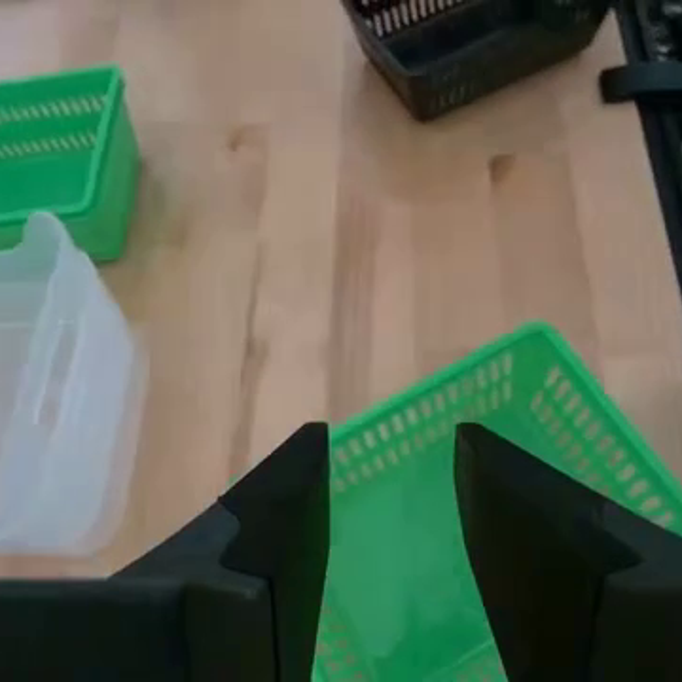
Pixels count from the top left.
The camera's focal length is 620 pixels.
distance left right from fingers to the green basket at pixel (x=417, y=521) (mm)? Right by 27 mm
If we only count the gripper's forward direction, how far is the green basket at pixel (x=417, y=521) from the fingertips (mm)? 147 mm
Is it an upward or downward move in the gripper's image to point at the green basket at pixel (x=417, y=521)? Down
